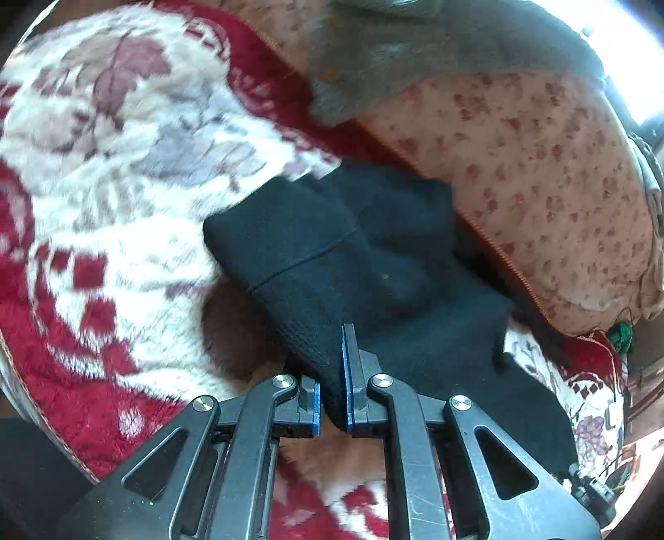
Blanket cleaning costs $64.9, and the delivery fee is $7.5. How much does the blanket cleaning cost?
The blanket cleaning costs $64.9.
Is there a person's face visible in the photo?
No, there isn't.
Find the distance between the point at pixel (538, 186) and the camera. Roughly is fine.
13 inches.
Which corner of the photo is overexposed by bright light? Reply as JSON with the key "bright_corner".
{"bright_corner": "top right"}
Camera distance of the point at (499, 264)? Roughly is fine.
16 inches.
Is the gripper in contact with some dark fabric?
Yes, it is.
